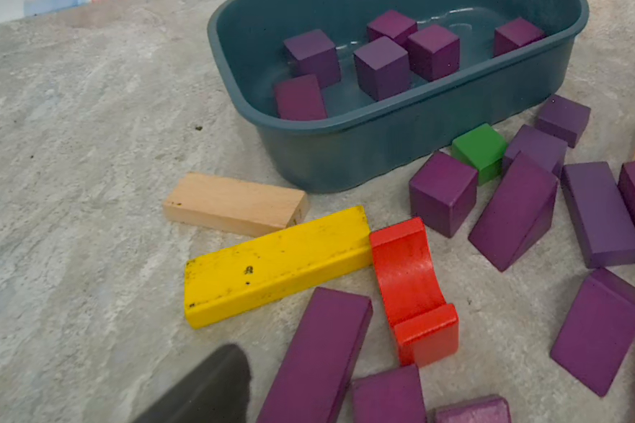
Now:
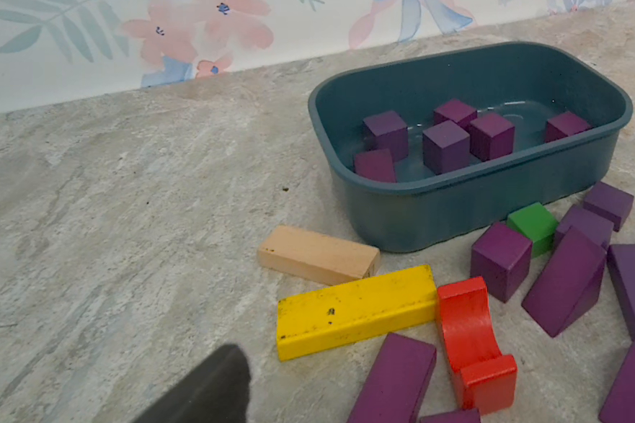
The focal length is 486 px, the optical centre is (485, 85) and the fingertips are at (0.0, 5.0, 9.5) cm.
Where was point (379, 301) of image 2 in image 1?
[305, 253]
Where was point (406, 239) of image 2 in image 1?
[336, 178]
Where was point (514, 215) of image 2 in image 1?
[459, 140]
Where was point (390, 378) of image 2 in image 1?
[318, 338]
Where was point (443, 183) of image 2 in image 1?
[370, 115]
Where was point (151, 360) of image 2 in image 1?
[39, 343]
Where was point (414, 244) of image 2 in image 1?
[346, 182]
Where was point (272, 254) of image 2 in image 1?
[179, 207]
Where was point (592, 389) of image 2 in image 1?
[544, 324]
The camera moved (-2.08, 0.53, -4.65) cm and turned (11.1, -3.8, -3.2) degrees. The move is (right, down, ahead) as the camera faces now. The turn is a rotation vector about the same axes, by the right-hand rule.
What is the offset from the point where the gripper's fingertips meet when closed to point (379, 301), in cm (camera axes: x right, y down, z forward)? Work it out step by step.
In image 1: (305, 253)
Lens distortion: small
Corrected for the turn = (305, 253) rotated by (-11.1, 3.8, 3.2) degrees = (314, 351)
Disparity in x = 314 - 379 = -65 px
Pixels from centre = 314 - 485 = -171 px
Depth = (focal length * move right - pixels from centre * move ahead) / disparity = (486 * (-2.08) - (-171) * (-4.65)) / (-65) = (-1010.88 - 795.15) / (-65) = -1806.03 / (-65) = 27.8 cm
Right of the camera: about -6.0 cm
Down from the camera: about 11.6 cm
From the fingertips = (right, down, depth) - fingertips = (-6.0, 11.6, 27.8) - (0.0, 5.0, 9.5) = (-6.0, 6.6, 18.3) cm
Between the fingers? no
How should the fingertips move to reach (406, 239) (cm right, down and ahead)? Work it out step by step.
In image 1: (336, 178)
Lens distortion: small
Corrected for the turn = (336, 178) rotated by (-11.1, 3.8, 3.2) degrees = (356, 270)
Disparity in x = 356 - 406 = -50 px
Pixels from centre = 356 - 485 = -129 px
Depth = (focal length * move right - pixels from centre * move ahead) / disparity = (486 * (-2.08) - (-129) * (-4.65)) / (-50) = (-1010.88 - 599.85) / (-50) = -1610.73 / (-50) = 32.2 cm
Right of the camera: about -5.2 cm
Down from the camera: about 9.6 cm
From the fingertips = (right, down, depth) - fingertips = (-5.2, 9.6, 32.2) - (0.0, 5.0, 9.5) = (-5.2, 4.6, 22.7) cm
Between the fingers? no
